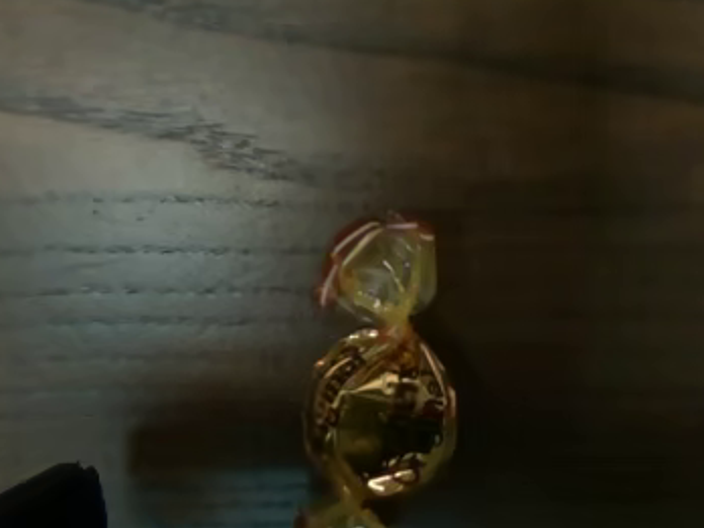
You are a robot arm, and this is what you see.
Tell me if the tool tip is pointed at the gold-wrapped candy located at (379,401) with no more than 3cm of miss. Yes.
